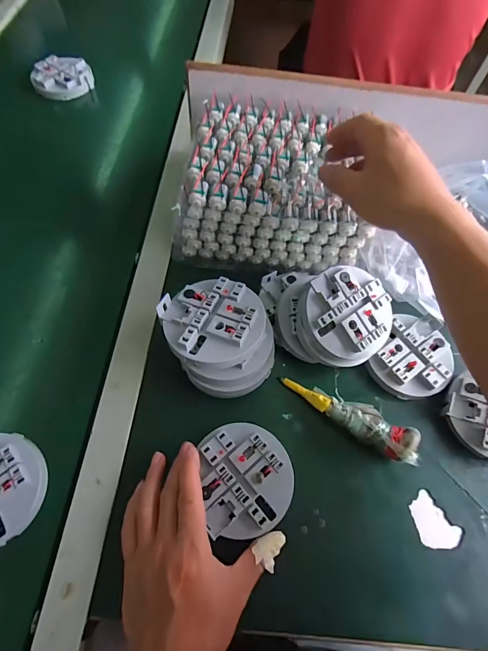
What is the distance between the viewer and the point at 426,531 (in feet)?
1.11

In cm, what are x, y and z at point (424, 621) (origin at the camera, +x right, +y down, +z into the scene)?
(16.5, 27.0, 31.0)

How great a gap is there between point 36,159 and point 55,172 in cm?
6.1

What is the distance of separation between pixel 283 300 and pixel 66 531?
0.32m

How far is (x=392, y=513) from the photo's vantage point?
34.5cm

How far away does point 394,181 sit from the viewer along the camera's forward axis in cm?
28.2

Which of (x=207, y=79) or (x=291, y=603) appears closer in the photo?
(x=291, y=603)

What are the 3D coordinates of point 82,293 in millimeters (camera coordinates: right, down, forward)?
(-612, -121, 1286)

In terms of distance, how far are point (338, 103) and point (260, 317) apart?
12.60 inches

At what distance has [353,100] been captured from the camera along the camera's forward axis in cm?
44.5

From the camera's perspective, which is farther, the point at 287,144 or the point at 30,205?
the point at 30,205

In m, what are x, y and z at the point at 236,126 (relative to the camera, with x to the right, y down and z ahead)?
(-0.009, -0.246, 0.420)

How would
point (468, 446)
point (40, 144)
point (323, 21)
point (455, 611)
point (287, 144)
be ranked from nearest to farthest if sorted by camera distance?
1. point (455, 611)
2. point (468, 446)
3. point (287, 144)
4. point (323, 21)
5. point (40, 144)

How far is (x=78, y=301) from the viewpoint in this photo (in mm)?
1253

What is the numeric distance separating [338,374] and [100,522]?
11.50 inches

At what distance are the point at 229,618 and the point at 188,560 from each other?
6.0 cm

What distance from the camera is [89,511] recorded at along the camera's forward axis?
327 millimetres

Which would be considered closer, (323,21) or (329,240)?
(329,240)

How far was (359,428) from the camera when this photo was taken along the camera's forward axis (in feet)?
1.16

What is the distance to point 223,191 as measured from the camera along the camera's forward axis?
374mm

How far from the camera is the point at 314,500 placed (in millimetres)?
368

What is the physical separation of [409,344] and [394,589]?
0.25 meters

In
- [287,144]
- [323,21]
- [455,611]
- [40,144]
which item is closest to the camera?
[455,611]
